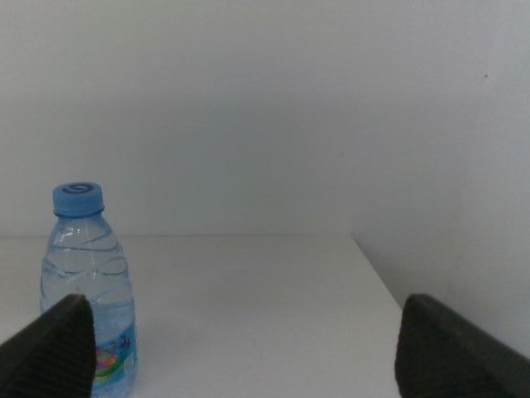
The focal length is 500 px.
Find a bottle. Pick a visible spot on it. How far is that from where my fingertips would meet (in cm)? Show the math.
Where the fingertips would meet: pixel (244, 336), depth ~ 11.9 cm
Bottle: pixel (84, 263), depth ~ 32.4 cm
Forward = object depth - fingertip depth = 32.4 - 11.9 = 20.5 cm
Right of the fingertips ~ -9.1 cm
Down from the fingertips ~ 0.8 cm
Straight-line distance = sqrt(forward**2 + right**2 + down**2) = sqrt(20.5**2 + (-9.1)**2 + 0.8**2) = 22.4 cm
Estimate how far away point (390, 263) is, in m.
0.678
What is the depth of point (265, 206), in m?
0.640
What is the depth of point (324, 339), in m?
0.444
